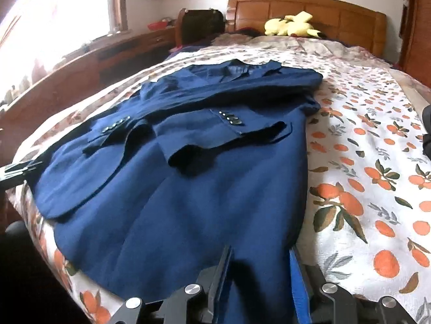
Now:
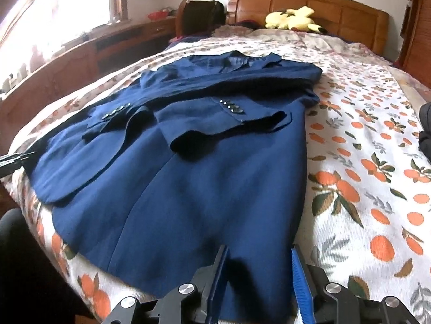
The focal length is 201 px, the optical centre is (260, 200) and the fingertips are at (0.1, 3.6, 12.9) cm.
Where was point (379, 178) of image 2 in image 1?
[384, 187]
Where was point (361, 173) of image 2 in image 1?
[365, 183]
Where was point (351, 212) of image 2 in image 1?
[354, 226]
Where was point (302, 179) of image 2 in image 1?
[303, 189]
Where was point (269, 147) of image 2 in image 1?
[269, 159]
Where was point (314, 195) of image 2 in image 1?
[315, 210]
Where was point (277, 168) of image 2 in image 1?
[278, 180]
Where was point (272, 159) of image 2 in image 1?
[272, 172]
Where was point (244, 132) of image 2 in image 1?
[243, 144]
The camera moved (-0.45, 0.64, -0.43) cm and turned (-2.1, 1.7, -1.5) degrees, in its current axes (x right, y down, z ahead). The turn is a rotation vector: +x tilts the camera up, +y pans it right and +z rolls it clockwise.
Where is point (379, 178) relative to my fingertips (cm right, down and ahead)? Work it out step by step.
Match in image 1: (384, 187)
Lens distortion: too large to triangulate
Estimated depth ≈ 20.0 cm
Right of the camera ≈ 13.7 cm
Down from the camera ≈ -2.5 cm
From the fingertips = (right, down, depth) - fingertips = (13.7, -2.5, 20.0) - (0.1, 3.6, 12.9) = (13.6, -6.1, 7.1) cm
Between the fingers? no
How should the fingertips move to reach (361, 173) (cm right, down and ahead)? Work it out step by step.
Match in image 1: (365, 183)
Lens distortion: too large to triangulate
Estimated depth ≈ 20.1 cm
Right of the camera ≈ 11.2 cm
Down from the camera ≈ -2.9 cm
From the fingertips = (right, down, depth) - fingertips = (11.2, -2.9, 20.1) - (0.1, 3.6, 12.9) = (11.1, -6.5, 7.2) cm
Between the fingers? no
